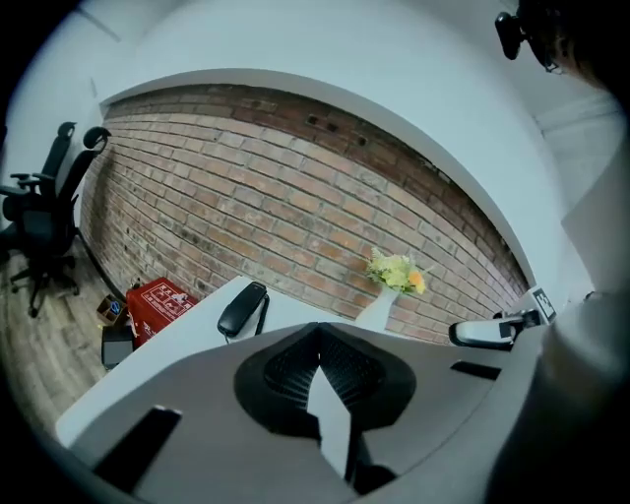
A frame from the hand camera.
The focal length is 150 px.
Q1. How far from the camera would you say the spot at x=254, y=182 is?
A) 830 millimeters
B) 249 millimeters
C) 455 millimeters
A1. C

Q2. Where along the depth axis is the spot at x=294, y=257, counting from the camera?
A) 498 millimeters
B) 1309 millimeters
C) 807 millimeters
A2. A

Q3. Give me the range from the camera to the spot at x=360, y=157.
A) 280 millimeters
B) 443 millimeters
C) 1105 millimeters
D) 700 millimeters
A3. B

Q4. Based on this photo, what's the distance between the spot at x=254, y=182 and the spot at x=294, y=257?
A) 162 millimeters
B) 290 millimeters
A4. B

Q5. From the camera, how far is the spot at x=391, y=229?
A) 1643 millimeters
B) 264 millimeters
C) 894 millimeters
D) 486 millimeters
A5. D

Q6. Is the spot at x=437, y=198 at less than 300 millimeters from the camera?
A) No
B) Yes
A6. A

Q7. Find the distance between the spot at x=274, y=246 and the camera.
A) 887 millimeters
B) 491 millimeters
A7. B

